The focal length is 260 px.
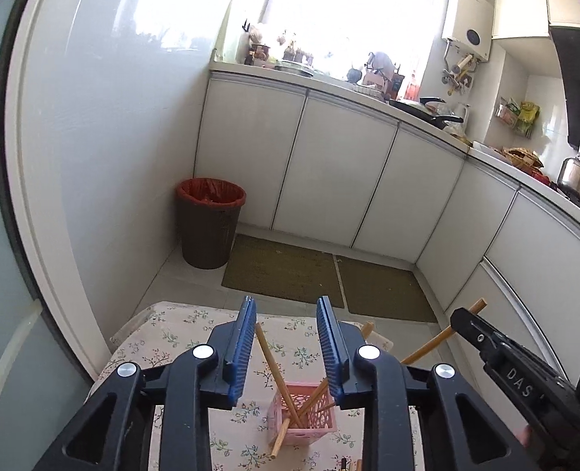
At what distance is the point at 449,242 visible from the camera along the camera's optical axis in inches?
40.82

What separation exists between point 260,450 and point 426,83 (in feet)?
6.209

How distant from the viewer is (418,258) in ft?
4.181

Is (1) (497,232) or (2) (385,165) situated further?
(2) (385,165)

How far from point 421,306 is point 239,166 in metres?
1.077

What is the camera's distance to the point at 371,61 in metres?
1.044

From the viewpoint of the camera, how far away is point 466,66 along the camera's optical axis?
1.085 metres

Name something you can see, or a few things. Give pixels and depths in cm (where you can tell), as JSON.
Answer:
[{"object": "white cabinets", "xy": [342, 179], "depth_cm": 106.6}, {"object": "red liner", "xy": [211, 201]}, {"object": "pink lattice holder", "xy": [304, 413], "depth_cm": 29.6}, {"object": "floral tablecloth", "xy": [173, 344], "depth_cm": 39.9}]

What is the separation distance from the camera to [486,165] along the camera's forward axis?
0.835 meters

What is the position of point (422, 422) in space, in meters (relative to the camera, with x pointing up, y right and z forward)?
(-0.062, 0.045, 0.060)

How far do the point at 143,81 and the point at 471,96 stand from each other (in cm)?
186.6

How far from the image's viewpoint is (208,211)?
82.9cm

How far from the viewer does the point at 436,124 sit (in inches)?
39.11

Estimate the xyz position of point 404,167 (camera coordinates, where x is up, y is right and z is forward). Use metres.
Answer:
(0.306, 0.508, 1.025)

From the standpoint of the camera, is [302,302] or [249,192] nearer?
[302,302]

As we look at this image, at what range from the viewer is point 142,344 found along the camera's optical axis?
37.6cm

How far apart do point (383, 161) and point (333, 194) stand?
268 millimetres

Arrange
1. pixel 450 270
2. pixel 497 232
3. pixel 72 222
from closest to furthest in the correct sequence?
pixel 72 222 → pixel 497 232 → pixel 450 270
